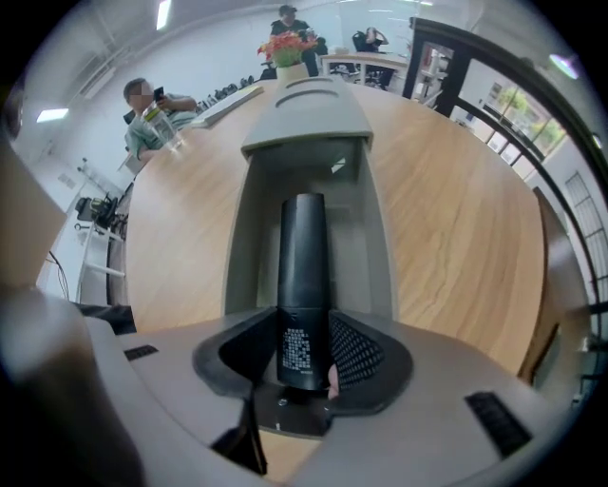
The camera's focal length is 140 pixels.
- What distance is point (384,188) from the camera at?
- 0.156 metres.
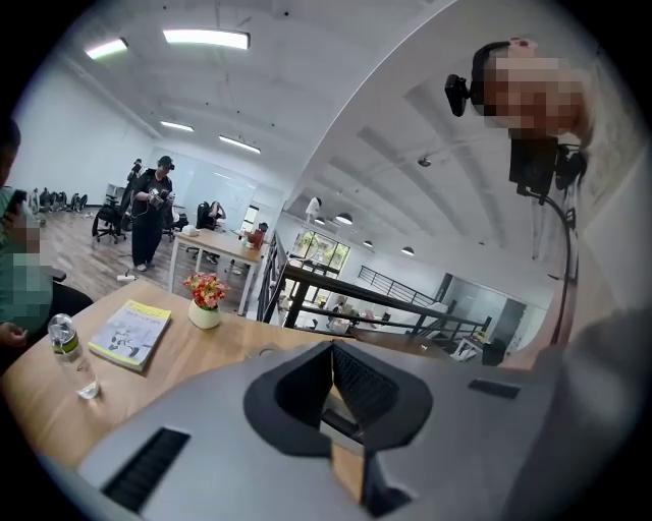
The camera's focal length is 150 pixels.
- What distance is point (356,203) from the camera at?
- 5.551 metres.
